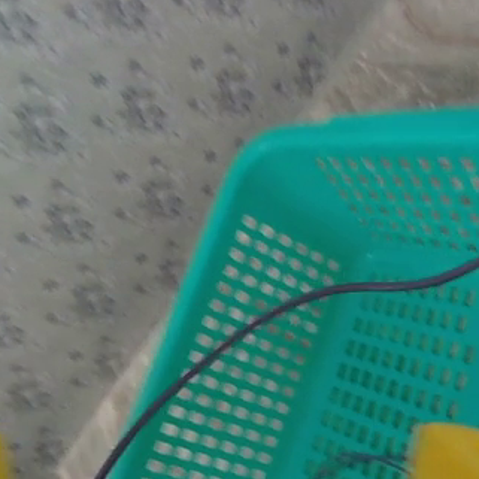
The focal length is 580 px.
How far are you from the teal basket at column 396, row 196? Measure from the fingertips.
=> 246 mm.
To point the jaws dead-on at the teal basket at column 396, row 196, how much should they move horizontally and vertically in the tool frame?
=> 102 mm to the right, then 42 mm down.
